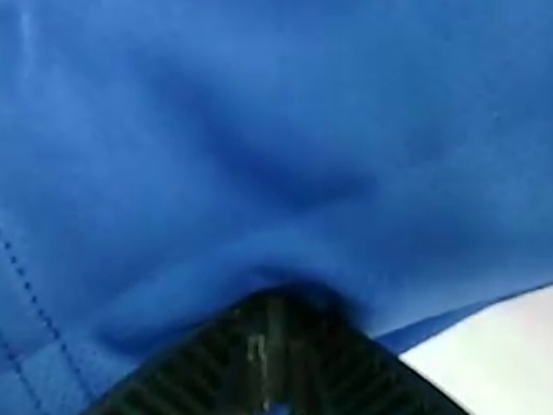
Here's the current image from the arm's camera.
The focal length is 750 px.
estimated depth of the blue shirt near (325, 63):
0.119 m
the spot at (312, 377) camera range:
0.109 m
depth of the spot at (27, 407):
0.141 m
true distance the spot at (365, 379) to the blue shirt near (325, 63):
0.050 m
